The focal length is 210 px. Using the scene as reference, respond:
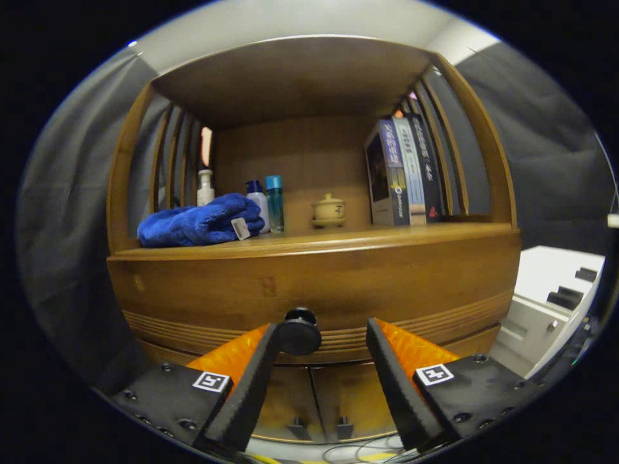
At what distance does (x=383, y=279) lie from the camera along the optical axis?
0.19 meters

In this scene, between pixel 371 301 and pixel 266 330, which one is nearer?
pixel 266 330

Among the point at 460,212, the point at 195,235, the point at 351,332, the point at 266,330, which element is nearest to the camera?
the point at 266,330

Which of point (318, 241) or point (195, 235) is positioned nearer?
point (318, 241)

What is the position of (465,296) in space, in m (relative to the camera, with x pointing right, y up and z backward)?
(0.181, -0.085, -0.185)

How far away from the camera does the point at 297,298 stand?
190mm

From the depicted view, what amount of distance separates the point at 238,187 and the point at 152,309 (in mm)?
469

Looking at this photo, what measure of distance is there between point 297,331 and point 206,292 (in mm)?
111

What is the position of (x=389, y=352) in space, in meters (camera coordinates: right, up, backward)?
(0.043, -0.075, -0.091)

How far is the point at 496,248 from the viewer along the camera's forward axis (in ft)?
0.60

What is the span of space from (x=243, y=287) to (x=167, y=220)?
0.18 metres

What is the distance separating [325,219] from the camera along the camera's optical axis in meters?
0.48

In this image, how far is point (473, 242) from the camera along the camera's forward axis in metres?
0.18

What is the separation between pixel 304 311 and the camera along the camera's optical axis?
0.18 metres

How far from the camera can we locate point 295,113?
0.54m

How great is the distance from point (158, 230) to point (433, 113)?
1.854ft

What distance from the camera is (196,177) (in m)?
0.48

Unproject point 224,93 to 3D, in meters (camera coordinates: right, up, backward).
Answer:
(-0.212, 0.390, -0.376)

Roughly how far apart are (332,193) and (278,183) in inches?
6.44

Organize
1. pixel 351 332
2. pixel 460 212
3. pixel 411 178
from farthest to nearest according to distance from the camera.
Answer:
pixel 411 178, pixel 460 212, pixel 351 332

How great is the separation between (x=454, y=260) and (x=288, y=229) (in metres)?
0.44

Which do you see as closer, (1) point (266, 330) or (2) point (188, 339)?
(1) point (266, 330)

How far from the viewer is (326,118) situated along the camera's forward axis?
1.851 ft
